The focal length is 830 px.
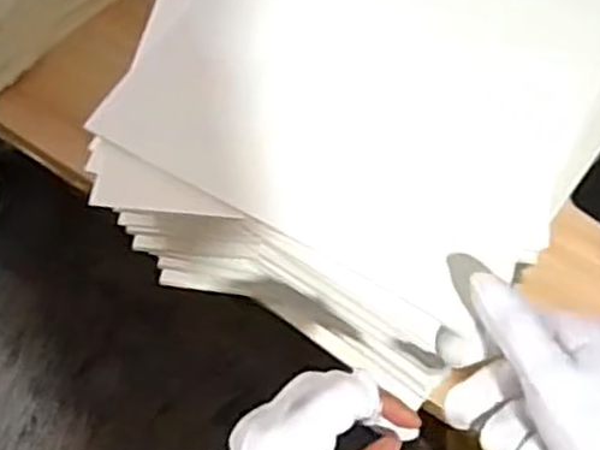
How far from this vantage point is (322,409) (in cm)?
43.2

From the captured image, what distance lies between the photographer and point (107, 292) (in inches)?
65.34

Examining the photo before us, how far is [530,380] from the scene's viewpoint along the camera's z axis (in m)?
0.382

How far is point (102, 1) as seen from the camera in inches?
33.26

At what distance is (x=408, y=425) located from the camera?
46.1cm

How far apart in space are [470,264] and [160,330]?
4.421ft

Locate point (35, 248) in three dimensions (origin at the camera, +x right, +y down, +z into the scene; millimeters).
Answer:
(-522, 42, 1698)

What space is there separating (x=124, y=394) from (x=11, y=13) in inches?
36.34

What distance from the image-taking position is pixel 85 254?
165.9cm

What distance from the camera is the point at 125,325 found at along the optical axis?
168.8 centimetres

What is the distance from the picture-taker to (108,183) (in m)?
0.508

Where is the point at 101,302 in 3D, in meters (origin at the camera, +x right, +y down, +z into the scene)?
(-0.379, 0.145, 1.651)

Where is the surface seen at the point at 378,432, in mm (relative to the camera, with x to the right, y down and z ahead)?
(42, 109, 452)

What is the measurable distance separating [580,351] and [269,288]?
34.3 centimetres

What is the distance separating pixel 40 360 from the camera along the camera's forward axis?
5.298ft
